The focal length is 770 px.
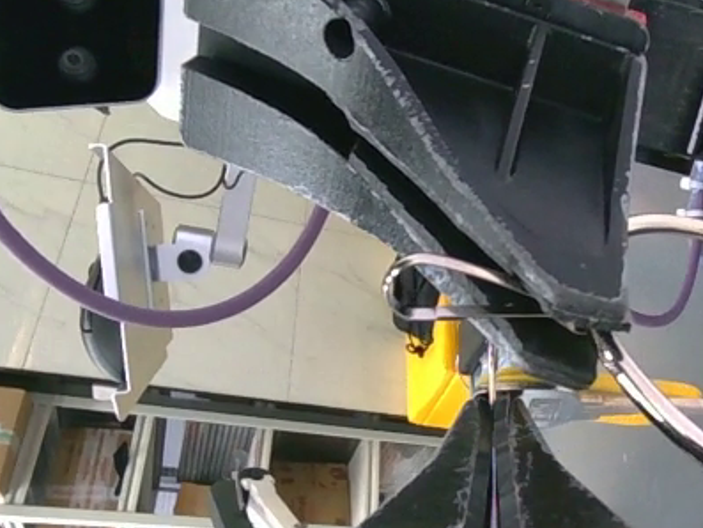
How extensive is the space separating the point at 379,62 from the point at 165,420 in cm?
275.7

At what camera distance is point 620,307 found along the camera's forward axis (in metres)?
0.119

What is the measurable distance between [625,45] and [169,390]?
2605 mm

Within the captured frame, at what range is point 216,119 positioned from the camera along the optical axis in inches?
7.58

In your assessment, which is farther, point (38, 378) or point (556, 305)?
point (38, 378)

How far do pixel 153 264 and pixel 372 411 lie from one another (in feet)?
6.556

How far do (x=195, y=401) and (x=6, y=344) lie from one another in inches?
22.44

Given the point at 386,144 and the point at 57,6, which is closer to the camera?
the point at 386,144

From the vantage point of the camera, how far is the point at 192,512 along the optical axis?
271.9 centimetres

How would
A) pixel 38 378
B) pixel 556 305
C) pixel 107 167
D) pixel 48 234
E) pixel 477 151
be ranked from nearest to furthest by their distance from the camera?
1. pixel 556 305
2. pixel 477 151
3. pixel 107 167
4. pixel 38 378
5. pixel 48 234

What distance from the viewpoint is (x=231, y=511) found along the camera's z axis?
1.191 meters

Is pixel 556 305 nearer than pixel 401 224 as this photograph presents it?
Yes

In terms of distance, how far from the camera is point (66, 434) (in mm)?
2556

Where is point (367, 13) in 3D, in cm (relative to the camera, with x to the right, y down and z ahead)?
(0.4, -5.2, 16.6)

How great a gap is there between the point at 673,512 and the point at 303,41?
1.322 feet

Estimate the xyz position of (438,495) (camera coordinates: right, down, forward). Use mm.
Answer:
(11, 28, 92)

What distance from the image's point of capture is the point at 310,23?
16.4 cm

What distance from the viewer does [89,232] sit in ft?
9.106

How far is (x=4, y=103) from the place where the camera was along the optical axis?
214 mm

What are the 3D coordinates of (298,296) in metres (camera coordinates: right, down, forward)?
(-0.178, 0.122, 2.871)

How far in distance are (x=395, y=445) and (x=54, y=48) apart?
257.6 cm

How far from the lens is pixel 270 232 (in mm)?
2938

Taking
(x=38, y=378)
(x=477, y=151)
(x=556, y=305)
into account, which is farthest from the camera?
(x=38, y=378)
